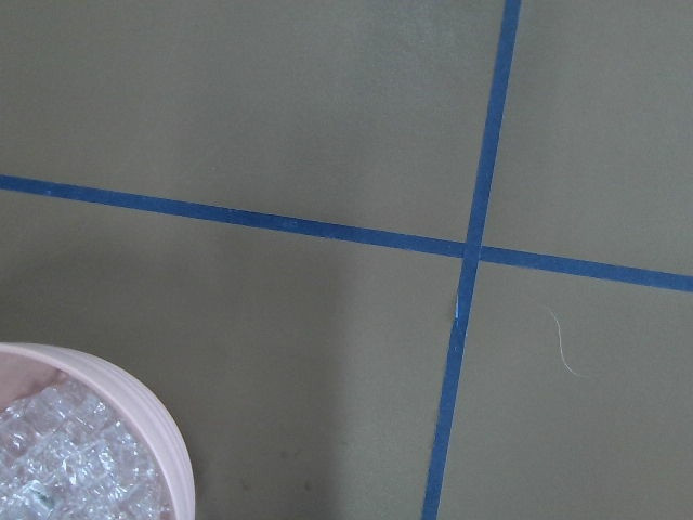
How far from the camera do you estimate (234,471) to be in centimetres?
34.1

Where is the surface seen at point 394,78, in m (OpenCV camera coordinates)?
(0.031, -0.118, 0.329)

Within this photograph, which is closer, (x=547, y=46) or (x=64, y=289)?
(x=547, y=46)

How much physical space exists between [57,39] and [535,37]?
321mm

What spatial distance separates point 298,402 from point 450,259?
0.140 m

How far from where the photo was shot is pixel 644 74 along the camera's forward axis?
32.0cm

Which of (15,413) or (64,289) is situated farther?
(64,289)

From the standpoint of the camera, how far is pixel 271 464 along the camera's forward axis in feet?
1.113

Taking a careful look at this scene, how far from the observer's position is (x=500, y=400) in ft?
1.083

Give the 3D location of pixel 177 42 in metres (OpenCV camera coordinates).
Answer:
(-0.115, -0.145, 0.337)

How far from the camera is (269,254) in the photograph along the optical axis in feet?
1.104

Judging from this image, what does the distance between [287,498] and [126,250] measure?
7.92 inches

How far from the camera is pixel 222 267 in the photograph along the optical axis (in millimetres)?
338

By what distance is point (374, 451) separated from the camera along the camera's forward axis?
1.100 feet

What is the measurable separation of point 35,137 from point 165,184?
0.098 metres

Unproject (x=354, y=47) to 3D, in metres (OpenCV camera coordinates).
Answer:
(0.004, -0.139, 0.330)

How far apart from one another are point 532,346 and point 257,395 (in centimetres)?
18.6

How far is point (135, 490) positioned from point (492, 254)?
0.858 feet

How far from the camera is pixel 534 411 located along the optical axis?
0.329 meters

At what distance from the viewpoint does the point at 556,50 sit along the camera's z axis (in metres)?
0.323
